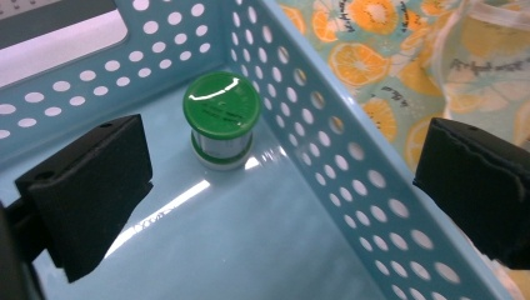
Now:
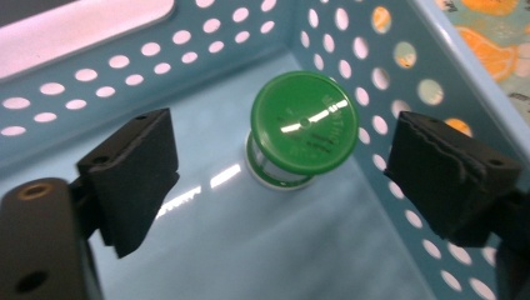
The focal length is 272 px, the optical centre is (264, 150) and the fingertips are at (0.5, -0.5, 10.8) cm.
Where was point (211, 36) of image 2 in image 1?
[160, 55]
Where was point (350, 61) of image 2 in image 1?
[260, 66]
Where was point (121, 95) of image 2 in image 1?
[91, 104]
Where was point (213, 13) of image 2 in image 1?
[158, 37]
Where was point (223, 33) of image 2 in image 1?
[169, 53]
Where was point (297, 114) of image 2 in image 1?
[215, 99]
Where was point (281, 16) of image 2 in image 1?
[215, 40]
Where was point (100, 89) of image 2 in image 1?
[73, 98]
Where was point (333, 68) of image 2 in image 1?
[252, 73]
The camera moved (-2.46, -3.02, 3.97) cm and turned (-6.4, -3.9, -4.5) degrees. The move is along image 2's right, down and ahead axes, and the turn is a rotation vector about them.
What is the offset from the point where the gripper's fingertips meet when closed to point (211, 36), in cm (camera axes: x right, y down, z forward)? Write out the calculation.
Same point in image 1: (160, 55)
Lens distortion: small
Without the rotation = (160, 55) rotated by (6.4, 3.9, 4.5) degrees = (185, 15)
Disparity in x = 185 - 211 = -26 px
Pixels from centre = 185 - 264 = -79 px
Depth = (focal length × move right - pixels from centre × move ahead) / disparity = (272 × (-2.46) - (-79) × 3.97) / (-26) = (-669.12 - (-313.63)) / (-26) = -355.49 / (-26) = 13.7 cm
Right of the camera = (x - centre x) × depth / focal length = (211 - 264) × 13.7 / 272 = -2.7 cm
Down from the camera = (y - centre y) × depth / focal length = (36 - 150) × 13.7 / 272 = -5.7 cm
Offset = (right, down, depth) - fingertips = (-2.7, -5.7, 13.7) - (0.5, -0.5, 10.8) = (-3.2, -5.2, 2.9) cm
If I closed now, would that point be between the fingertips? no
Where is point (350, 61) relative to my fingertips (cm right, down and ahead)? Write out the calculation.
Same point in image 1: (260, 66)
Lens distortion: small
Without the rotation = (260, 66) rotated by (6.4, 3.9, 4.5) degrees = (287, 32)
Disparity in x = 287 - 350 = -63 px
Pixels from centre = 287 - 264 = 23 px
Depth = (focal length × move right - pixels from centre × move ahead) / disparity = (272 × (-2.46) - 23 × 3.97) / (-63) = (-669.12 - 91.31) / (-63) = -760.43 / (-63) = 12.1 cm
Right of the camera = (x - centre x) × depth / focal length = (350 - 264) × 12.1 / 272 = 3.8 cm
Down from the camera = (y - centre y) × depth / focal length = (61 - 150) × 12.1 / 272 = -4.0 cm
Offset = (right, down, depth) - fingertips = (3.8, -4.0, 12.1) - (0.5, -0.5, 10.8) = (3.3, -3.5, 1.3) cm
If I closed now, would that point be between the fingertips? no
